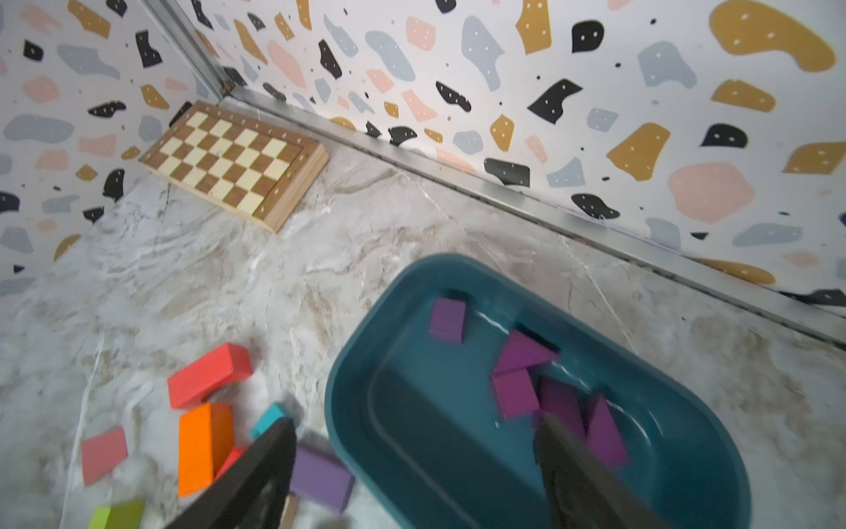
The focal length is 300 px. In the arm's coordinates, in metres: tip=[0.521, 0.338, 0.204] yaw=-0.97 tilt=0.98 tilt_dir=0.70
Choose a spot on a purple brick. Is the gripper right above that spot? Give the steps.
Purple brick: pixel (447, 309)
Spot straight below the gripper: (446, 436)
Error right in the image ≈ 0.006 m
Error up in the image ≈ 0.092 m
Image right, in the arm's axes = (cos(yaw), sin(yaw)) = (cos(-0.97), sin(-0.97)) = (0.565, -0.825)
Image up, in the arm's axes = (-sin(yaw), cos(yaw)) = (0.825, 0.565)
Move = error right × image right + error up × image up = 0.006 × (0.565, -0.825) + 0.092 × (0.825, 0.565) = (0.079, 0.047) m
Target = tip + move = (0.521, 0.338) + (0.079, 0.047) = (0.600, 0.385) m
Length of the move = √(0.079² + 0.047²) = 0.092 m
Lined up (within 0.02 m)? 0.092 ≥ 0.02, so no
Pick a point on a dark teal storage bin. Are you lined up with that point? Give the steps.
Dark teal storage bin: pixel (424, 441)
Spot straight below the gripper: (446, 436)
Error right in the image ≈ -0.019 m
Error up in the image ≈ -0.003 m
Image right, in the arm's axes = (cos(yaw), sin(yaw)) = (cos(-0.97), sin(-0.97)) = (0.565, -0.825)
Image up, in the arm's axes = (-sin(yaw), cos(yaw)) = (0.825, 0.565)
Move = error right × image right + error up × image up = -0.019 × (0.565, -0.825) + (-0.003) × (0.825, 0.565) = (-0.013, 0.014) m
Target = tip + move = (0.521, 0.338) + (-0.013, 0.014) = (0.508, 0.352) m
Length of the move = √((-0.013)² + 0.014²) = 0.019 m
Lined up (within 0.02 m)? 0.019 < 0.02, so yes
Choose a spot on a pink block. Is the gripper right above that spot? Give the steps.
Pink block: pixel (512, 384)
Spot straight below the gripper: (446, 436)
Error right in the image ≈ 0.053 m
Error up in the image ≈ 0.034 m
Image right, in the arm's axes = (cos(yaw), sin(yaw)) = (cos(-0.97), sin(-0.97)) = (0.565, -0.825)
Image up, in the arm's axes = (-sin(yaw), cos(yaw)) = (0.825, 0.565)
Move = error right × image right + error up × image up = 0.053 × (0.565, -0.825) + 0.034 × (0.825, 0.565) = (0.058, -0.025) m
Target = tip + move = (0.521, 0.338) + (0.058, -0.025) = (0.579, 0.313) m
Length of the move = √(0.058² + (-0.025)²) = 0.063 m
Lined up (within 0.02 m)? 0.063 ≥ 0.02, so no
